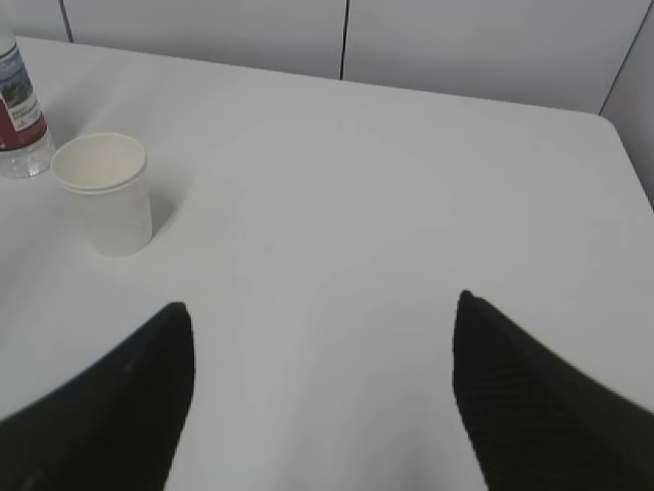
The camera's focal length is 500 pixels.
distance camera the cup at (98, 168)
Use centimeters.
That's 44.6 cm.
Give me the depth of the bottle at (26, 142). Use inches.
19.7 in, roughly.
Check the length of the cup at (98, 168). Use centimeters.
That's around 10.7 cm.
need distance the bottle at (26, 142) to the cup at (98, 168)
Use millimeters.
About 115 mm, straight-line.
